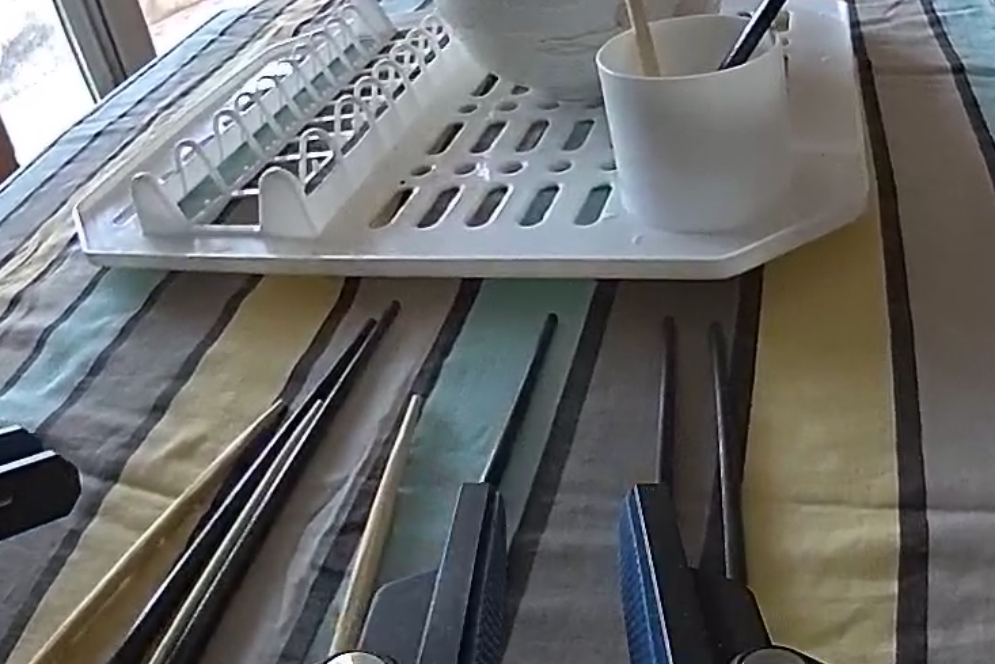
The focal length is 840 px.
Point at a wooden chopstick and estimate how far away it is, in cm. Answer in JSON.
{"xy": [179, 508], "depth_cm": 24.5}
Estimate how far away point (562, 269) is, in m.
0.29
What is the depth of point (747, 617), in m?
0.09
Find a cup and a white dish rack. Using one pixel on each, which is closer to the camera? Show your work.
Cup: at (699, 135), depth ≈ 27.6 cm
White dish rack: at (353, 147), depth ≈ 38.1 cm
Compare the depths: 27.6 < 38.1
Answer: cup
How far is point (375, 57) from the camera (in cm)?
52.0
